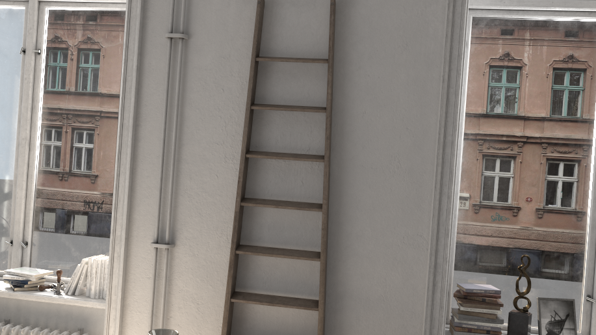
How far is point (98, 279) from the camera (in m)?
3.641
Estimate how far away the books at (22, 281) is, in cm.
373.3
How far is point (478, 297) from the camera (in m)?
3.259
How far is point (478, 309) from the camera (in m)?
3.261
